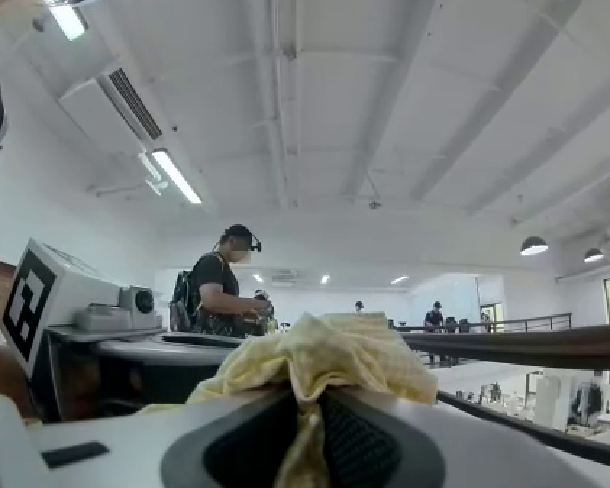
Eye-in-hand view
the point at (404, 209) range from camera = 461.4 centimetres.
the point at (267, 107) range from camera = 241.2 centimetres.
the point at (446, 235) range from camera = 445.1 centimetres.
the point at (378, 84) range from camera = 232.5 centimetres.
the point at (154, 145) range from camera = 235.0 centimetres.
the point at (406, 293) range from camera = 570.8 centimetres.
